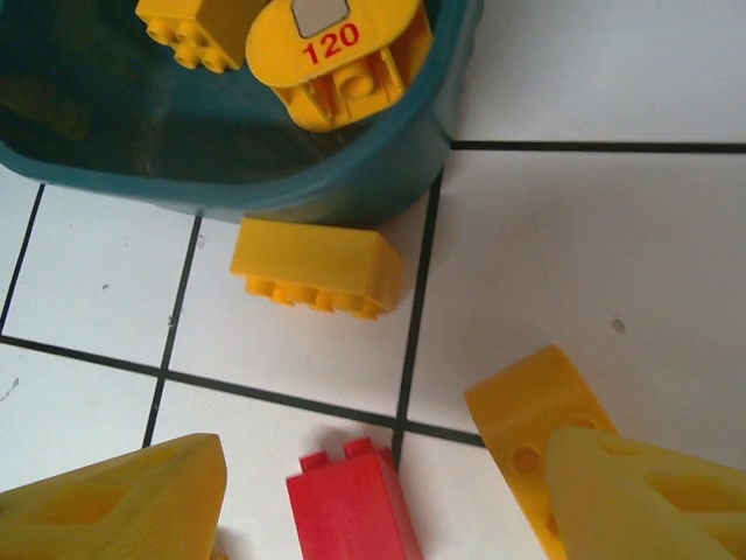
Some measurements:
What does the yellow brick @ <317, 271> measure lengthwise? No need to be exact. Tell me briefly.
Answer: I'd say 6 centimeters.
How far off is the table @ <606, 233> from whoever took this picture? No need to be exact. Tell me briefly.
Answer: It's about 15 centimeters away.
Tell me if the yellow brick @ <317, 271> would slide into a 1.2 centimeters opening without touching the sides. (Y/N)
Answer: N
How far from the camera would you say the studded yellow block @ <192, 21> is? No need to be exact. Tell me briefly.
Answer: I'd estimate 17 centimeters.
Guess how far the yellow brick @ <317, 271> is from the lens. No need to be exact. Tell me briefly.
Answer: Roughly 14 centimeters.
